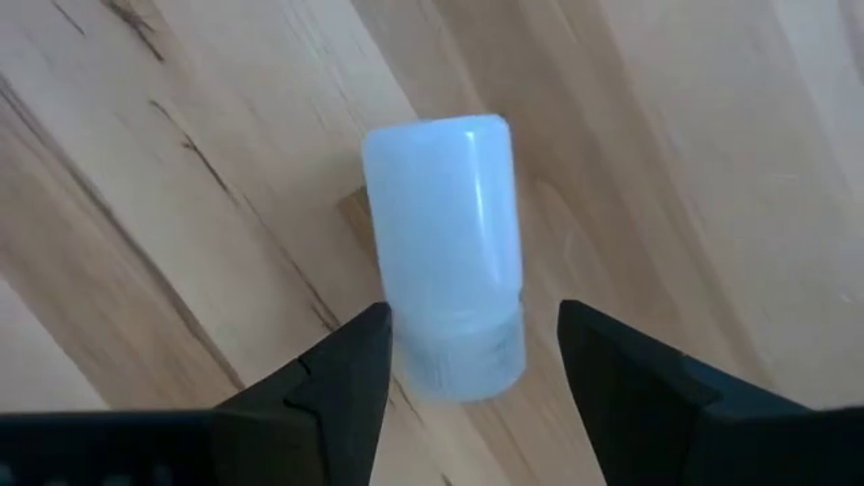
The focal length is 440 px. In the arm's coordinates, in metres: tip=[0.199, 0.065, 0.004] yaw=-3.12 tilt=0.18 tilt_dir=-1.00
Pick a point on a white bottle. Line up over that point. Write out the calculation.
White bottle: at (446, 250)
Spot straight below the gripper: (483, 317)
Error right in the image ≈ -0.009 m
Error up in the image ≈ 0.020 m
Image right, in the arm's axes = (cos(yaw), sin(yaw)) = (cos(-3.12), sin(-3.12)) = (-1.000, -0.022)
Image up, in the arm's axes = (-sin(yaw), cos(yaw)) = (0.022, -1.000)
Move = error right × image right + error up × image up = -0.009 × (-1.000, -0.022) + 0.020 × (0.022, -1.000) = (0.009, -0.020) m
Goal = tip + move = (0.199, 0.065) + (0.009, -0.020) = (0.208, 0.045) m
Length of the move = √(0.009² + (-0.020)²) = 0.022 m
Lined up already (within 0.02 m)? 0.022 ≥ 0.02, so no
